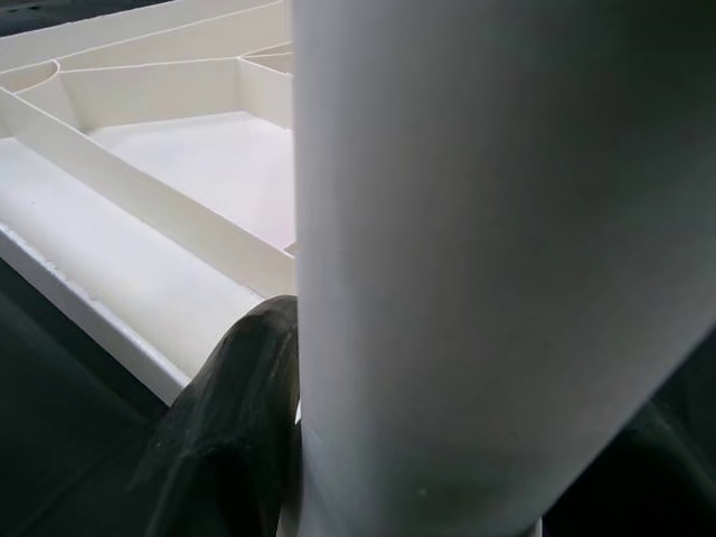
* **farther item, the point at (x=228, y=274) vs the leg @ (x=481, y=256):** The point at (x=228, y=274)
